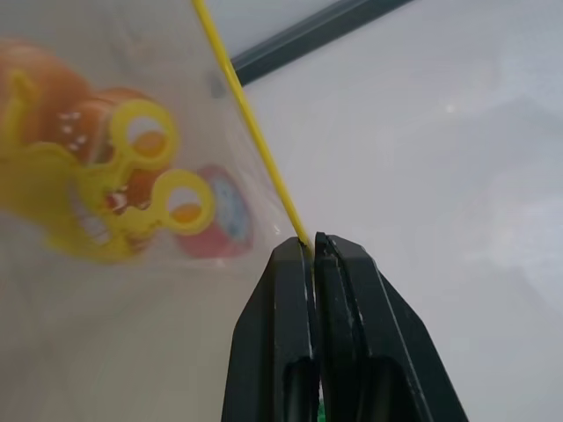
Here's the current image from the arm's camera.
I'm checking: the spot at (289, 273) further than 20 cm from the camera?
Nope.
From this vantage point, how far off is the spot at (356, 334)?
6.5 cm.
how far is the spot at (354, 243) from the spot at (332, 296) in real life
1.6 cm.
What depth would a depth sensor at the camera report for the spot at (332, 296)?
7.2 cm.
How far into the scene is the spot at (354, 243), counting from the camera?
8.3 cm.
